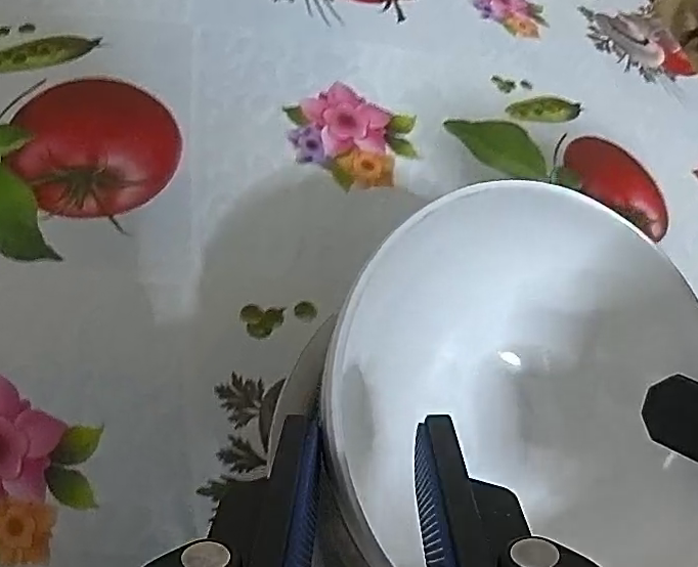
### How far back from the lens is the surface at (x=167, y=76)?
roughly 24 cm

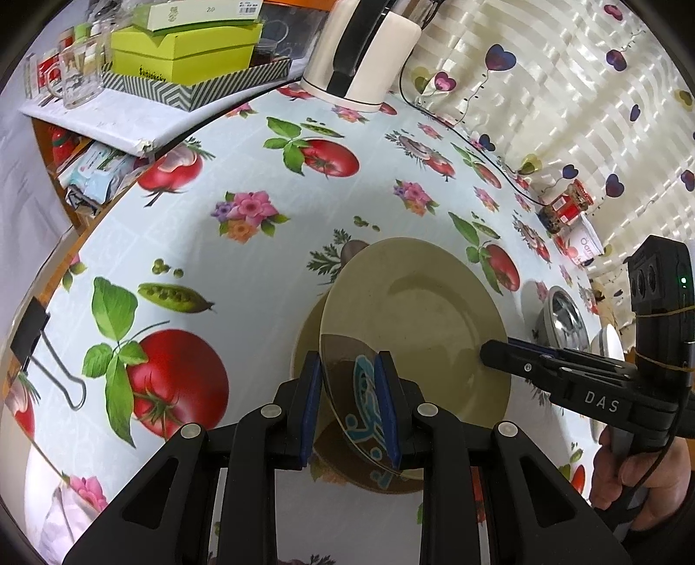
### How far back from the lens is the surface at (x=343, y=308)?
roughly 14 cm

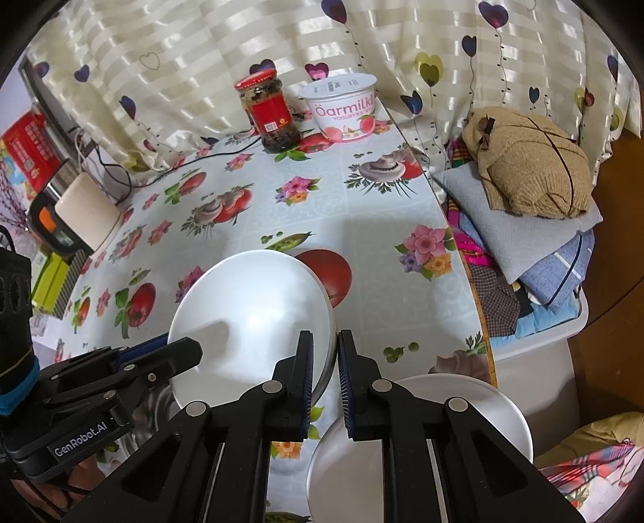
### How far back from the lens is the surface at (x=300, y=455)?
roughly 14 cm

